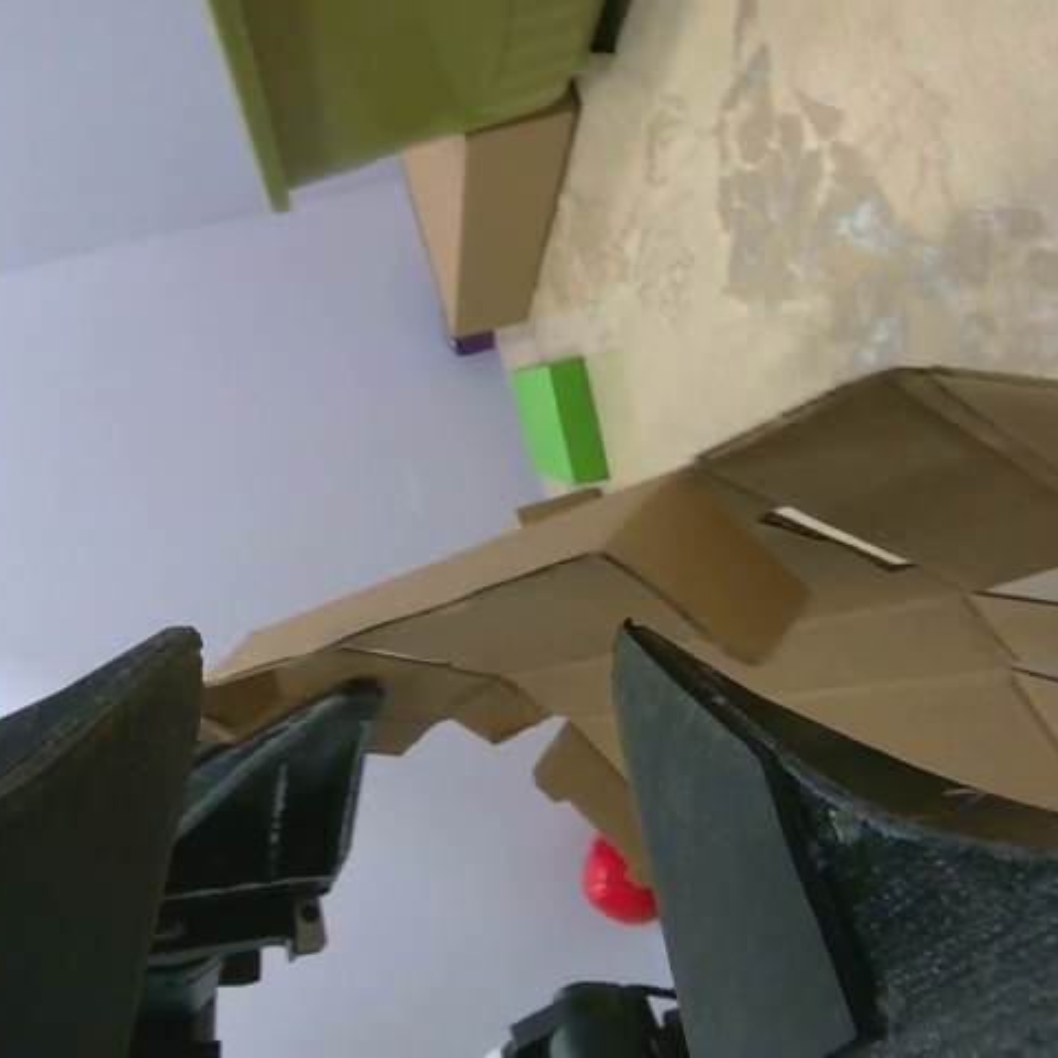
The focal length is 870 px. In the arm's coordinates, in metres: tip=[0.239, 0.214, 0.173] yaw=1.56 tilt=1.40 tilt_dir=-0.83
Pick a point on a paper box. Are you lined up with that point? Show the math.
Paper box: at (486, 188)
Spot straight below the gripper: (1015, 498)
Offset right in the picture: about -0.189 m
Offset up in the picture: about -0.351 m (measured in the arm's xy plane; from this camera angle, the point appears above the landing spot)
Picture right, in the arm's axes = (cos(yaw), sin(yaw)) = (cos(1.56), sin(1.56)) = (0.011, 1.000)
Picture up, in the arm's axes = (-sin(yaw), cos(yaw)) = (-1.000, 0.011)
Move = offset right * picture right + offset up * picture up = -0.189 * (0.011, 1.000) + (-0.351) * (-1.000, 0.011) = (0.349, -0.193) m
Target = tip + move = (0.239, 0.214) + (0.349, -0.193) = (0.588, 0.021) m
Distance to move = sqrt(0.349^2 + (-0.193)^2) = 0.399 m
Lined up (within 0.02 m)? 0.399 >= 0.02, so no
